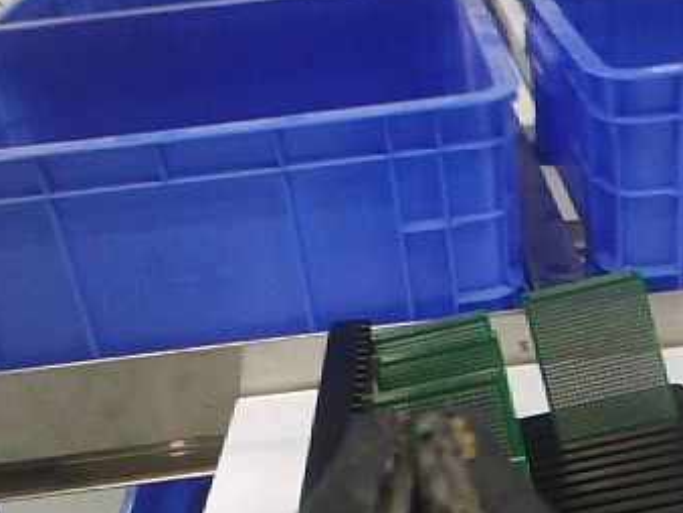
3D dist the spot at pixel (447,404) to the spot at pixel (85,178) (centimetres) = 28
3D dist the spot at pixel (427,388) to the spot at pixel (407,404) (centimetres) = 2
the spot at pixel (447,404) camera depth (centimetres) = 41
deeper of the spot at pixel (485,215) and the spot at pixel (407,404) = spot at pixel (485,215)
